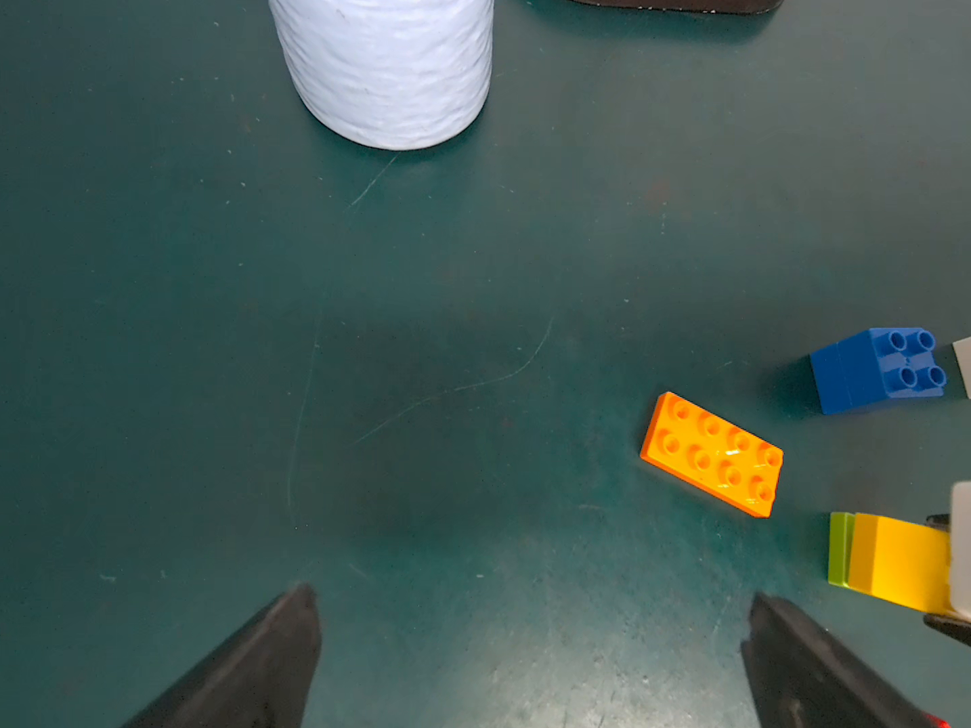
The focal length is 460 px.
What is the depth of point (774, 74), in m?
0.30
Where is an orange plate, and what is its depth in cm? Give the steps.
Position in the image: (695, 445)
Edges: (650, 422), (776, 487)
Span in the image = sqrt((776 - 650)**2 + (487 - 422)**2) = 142 px
Real span ~ 6.4 cm
Distance from the camera = focal length * real span / span in the image = 460 * 6.4 / 142 = 20.7 cm
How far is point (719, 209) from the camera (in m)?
0.26
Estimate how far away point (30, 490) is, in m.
0.17
